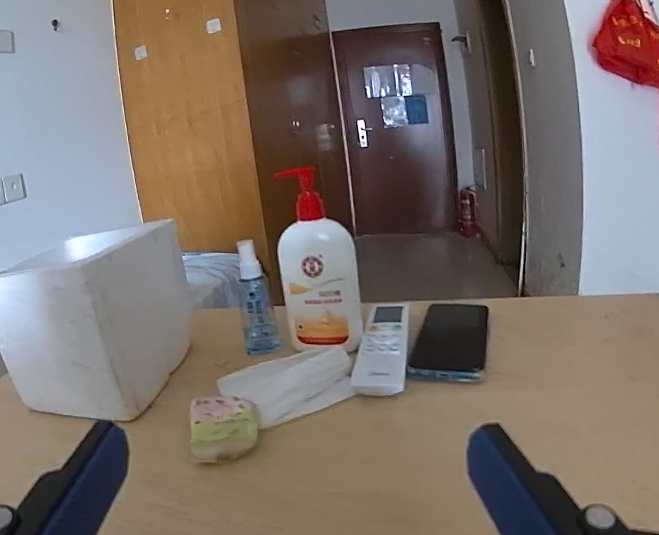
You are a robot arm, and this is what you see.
### Find the depth of the surface at 363,162. (in m) Answer in JSON.
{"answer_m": 4.11}

### From this vantage point, how far off is the surface at 144,42? (in m) Answer in JSON.
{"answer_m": 1.61}

### Judging by depth only, is the surface at 321,118 nearer to the viewer than the surface at 521,485? Answer in JSON.
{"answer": false}

### Checking: how far is the surface at 176,146 from my camera right now? (in m) Answer in JSON.
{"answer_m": 1.74}

### From the camera, how far is the surface at 345,533? (in m) Answer in JSON.
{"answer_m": 0.23}

### What is the depth value of the surface at 197,405? (in m) Answer in JSON.
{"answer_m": 0.36}

### Give an estimate of the distance between the surface at 345,533 and the surface at 321,118. (in m) Answer in JSON.
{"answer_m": 3.16}

